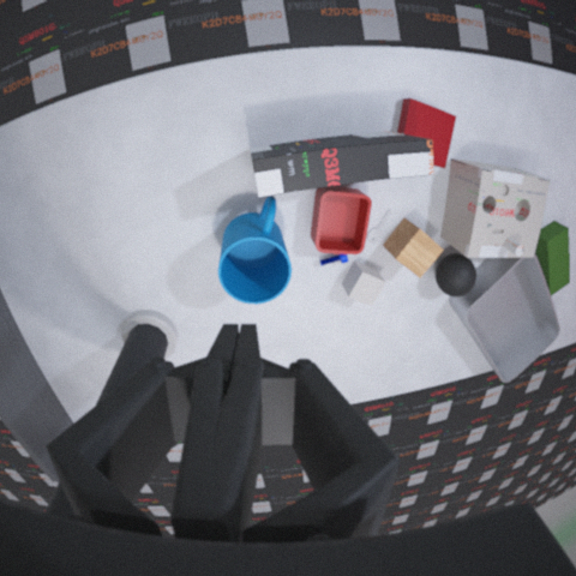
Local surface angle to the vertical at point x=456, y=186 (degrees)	0°
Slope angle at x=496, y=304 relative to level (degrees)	0°
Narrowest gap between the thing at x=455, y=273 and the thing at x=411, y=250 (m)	0.032 metres
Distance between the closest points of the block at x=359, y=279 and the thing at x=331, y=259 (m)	0.013 metres
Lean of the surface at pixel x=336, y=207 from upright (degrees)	90°
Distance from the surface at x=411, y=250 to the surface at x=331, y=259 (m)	0.110 metres
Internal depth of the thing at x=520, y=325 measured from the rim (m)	0.053 metres
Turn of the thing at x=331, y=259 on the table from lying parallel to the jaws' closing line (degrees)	17°
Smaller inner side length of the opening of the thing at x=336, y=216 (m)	0.058 metres
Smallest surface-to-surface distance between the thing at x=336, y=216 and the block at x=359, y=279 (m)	0.027 metres
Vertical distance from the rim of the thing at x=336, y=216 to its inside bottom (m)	0.034 metres
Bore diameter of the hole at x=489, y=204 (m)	0.024 metres
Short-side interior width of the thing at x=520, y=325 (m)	0.156 metres
